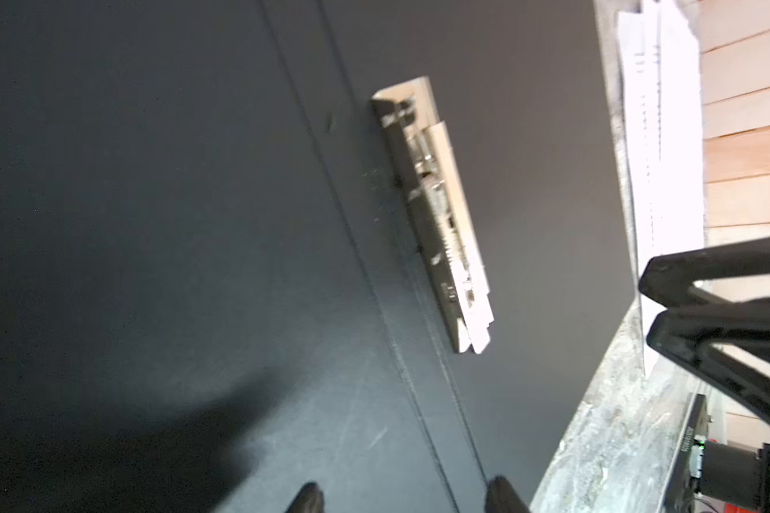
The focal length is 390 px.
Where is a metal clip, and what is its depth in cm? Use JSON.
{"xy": [406, 110], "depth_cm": 13.2}
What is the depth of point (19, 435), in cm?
7.3
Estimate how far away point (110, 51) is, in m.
0.08
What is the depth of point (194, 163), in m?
0.09
